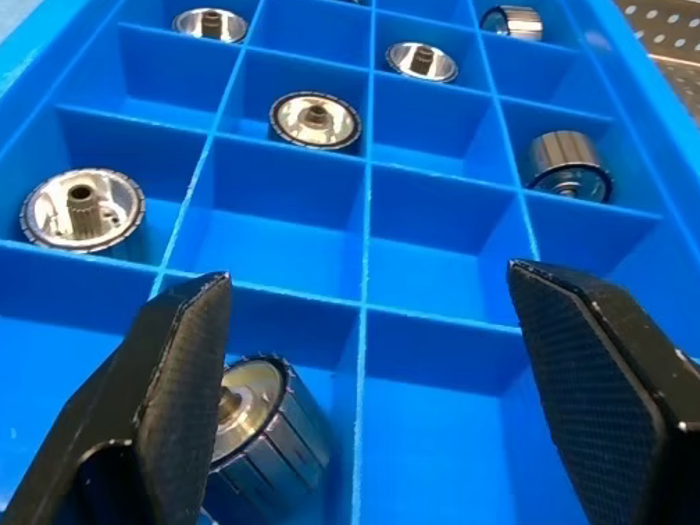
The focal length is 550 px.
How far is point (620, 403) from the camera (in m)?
0.07
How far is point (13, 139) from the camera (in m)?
0.14
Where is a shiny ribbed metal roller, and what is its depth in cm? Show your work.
Pixel: (565, 167)
Opposite edges: (528, 156), (606, 170)
Apparent size = sqrt((606 - 528)^2 + (170 - 156)^2) = 79 px
Physical size: about 2.7 cm
Distance from the camera = focal length * physical size / apparent size = 550 * 2.7 / 79 = 18.8 cm
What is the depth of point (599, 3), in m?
0.25
